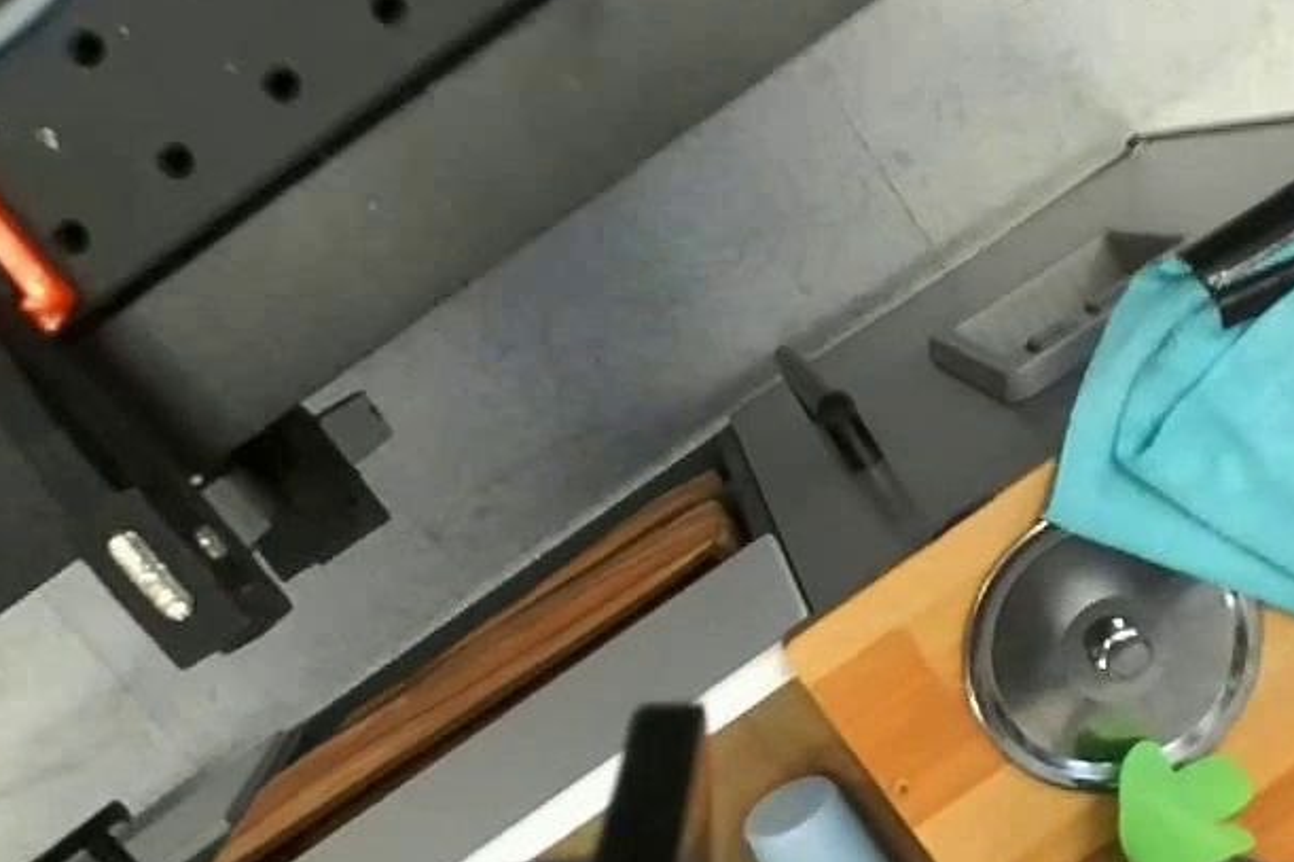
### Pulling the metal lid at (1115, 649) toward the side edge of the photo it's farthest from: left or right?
left

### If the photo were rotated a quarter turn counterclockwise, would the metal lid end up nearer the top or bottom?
top

